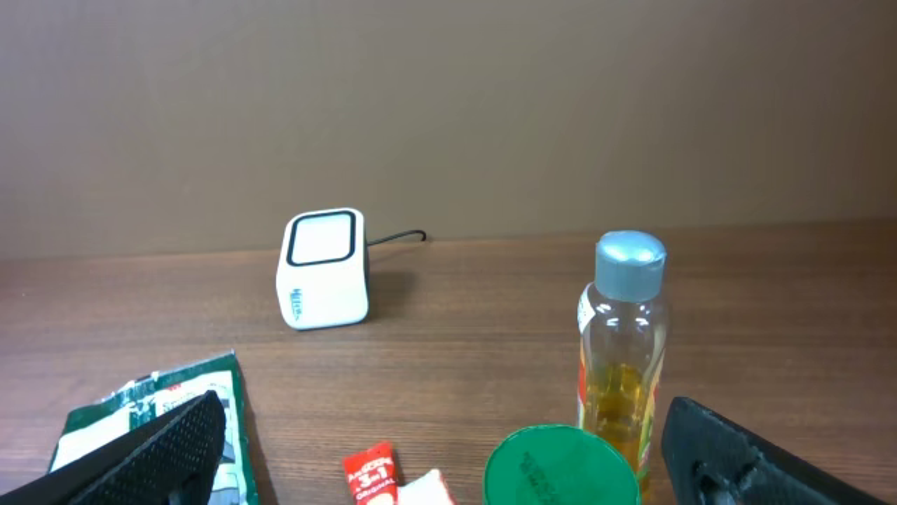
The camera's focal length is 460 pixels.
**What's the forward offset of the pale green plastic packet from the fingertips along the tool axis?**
approximately 227 millimeters

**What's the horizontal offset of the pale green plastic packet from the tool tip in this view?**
253 millimeters left

